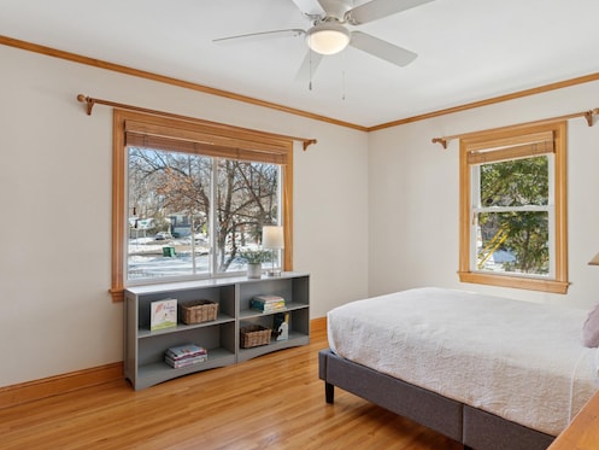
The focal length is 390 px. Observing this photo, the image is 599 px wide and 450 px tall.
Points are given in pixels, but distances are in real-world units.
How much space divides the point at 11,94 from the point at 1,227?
3.00ft

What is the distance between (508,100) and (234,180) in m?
2.77

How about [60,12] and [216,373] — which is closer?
[60,12]

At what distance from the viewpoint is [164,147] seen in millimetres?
3330

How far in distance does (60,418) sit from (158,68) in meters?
2.64

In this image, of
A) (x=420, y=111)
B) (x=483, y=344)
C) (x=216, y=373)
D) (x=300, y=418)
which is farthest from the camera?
(x=420, y=111)

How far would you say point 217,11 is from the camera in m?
2.30

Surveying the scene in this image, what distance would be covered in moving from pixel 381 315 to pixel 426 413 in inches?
24.1

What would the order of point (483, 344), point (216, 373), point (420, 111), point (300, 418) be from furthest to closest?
point (420, 111)
point (216, 373)
point (300, 418)
point (483, 344)

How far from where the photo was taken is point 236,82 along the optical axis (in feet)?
11.3

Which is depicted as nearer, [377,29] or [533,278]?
[377,29]

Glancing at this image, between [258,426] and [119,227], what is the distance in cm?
186

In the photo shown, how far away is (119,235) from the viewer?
10.2 ft

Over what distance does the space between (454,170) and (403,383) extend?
2683 mm

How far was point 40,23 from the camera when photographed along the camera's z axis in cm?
242

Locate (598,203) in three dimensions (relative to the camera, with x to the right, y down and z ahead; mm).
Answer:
(2483, -179, 3287)

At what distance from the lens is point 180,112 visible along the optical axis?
3.42m

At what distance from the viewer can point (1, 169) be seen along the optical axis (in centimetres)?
259

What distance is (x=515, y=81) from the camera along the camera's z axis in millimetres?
3443

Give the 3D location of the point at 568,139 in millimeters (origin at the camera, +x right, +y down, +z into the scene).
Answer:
(2344, -746, 3450)

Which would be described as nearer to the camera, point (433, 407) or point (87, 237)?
point (433, 407)

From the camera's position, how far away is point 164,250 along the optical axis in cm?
346

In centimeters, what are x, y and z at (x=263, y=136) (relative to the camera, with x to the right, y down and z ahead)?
(-38, -91, 400)
